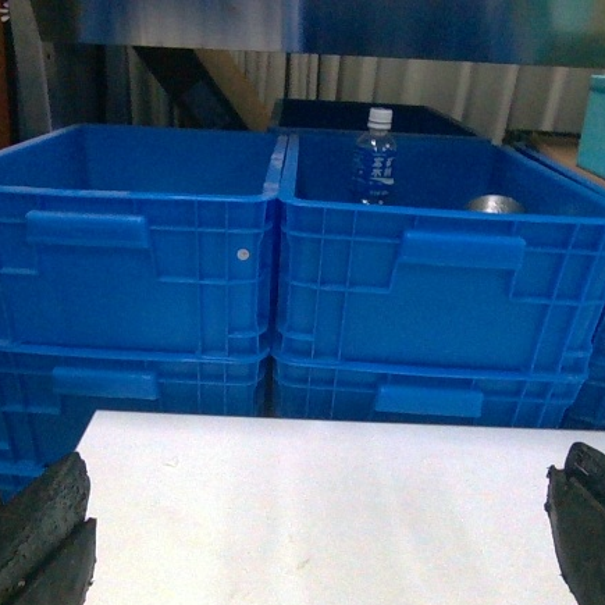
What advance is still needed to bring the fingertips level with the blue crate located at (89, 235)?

15.0 in more.

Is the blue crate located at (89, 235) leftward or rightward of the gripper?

left

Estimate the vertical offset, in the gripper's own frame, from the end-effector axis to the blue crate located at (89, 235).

Move 3.5 in down.

